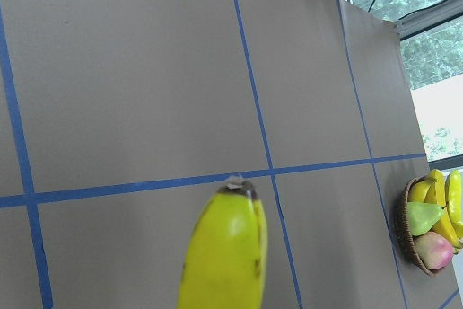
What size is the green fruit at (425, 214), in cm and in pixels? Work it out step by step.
Real size ≈ 6.6 cm
Edge pixels: (425, 203), (425, 233)
Size in pixels = 233 - 203 = 30 px
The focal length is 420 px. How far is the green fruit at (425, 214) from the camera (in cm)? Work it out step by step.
Distance from the camera = focal length × real size / size in pixels = 420 × 6.6 / 30 = 92.4 cm
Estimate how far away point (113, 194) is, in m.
0.448
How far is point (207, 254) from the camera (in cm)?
17.3
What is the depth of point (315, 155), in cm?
76.6
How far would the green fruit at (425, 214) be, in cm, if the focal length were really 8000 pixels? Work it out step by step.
Distance from the camera = focal length × real size / size in pixels = 8000 × 6.6 / 30 = 1760.0 cm
